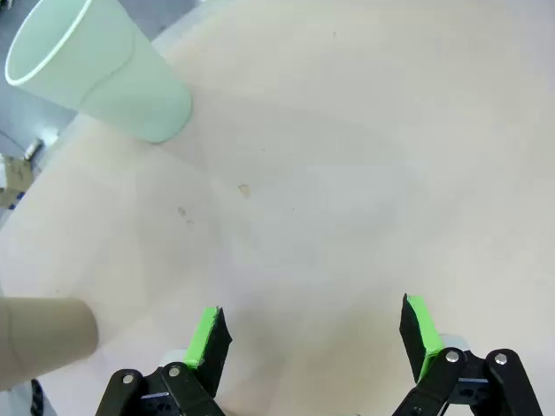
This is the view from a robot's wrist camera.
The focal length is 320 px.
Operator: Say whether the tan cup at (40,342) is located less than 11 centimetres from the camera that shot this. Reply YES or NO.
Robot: NO
